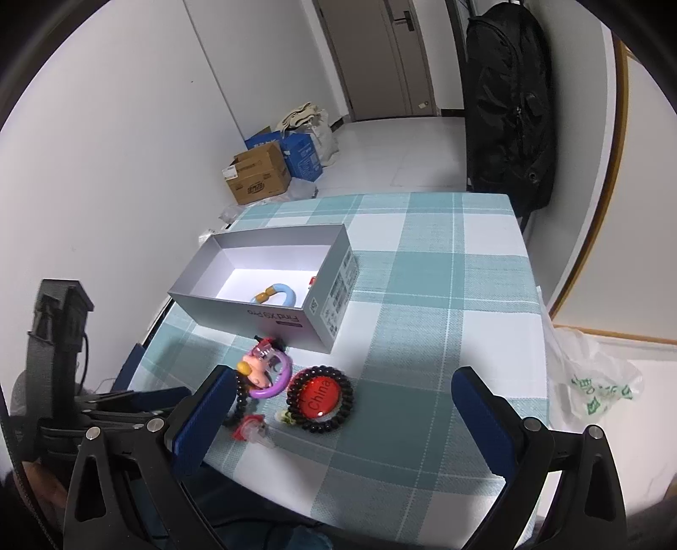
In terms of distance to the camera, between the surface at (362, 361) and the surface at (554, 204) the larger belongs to the surface at (554, 204).
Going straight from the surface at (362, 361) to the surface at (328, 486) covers 102 mm.
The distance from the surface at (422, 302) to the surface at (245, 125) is 1472 mm.
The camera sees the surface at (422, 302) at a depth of 225 mm.
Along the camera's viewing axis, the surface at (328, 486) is 143 mm out.
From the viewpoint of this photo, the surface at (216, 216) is 1137 mm away.
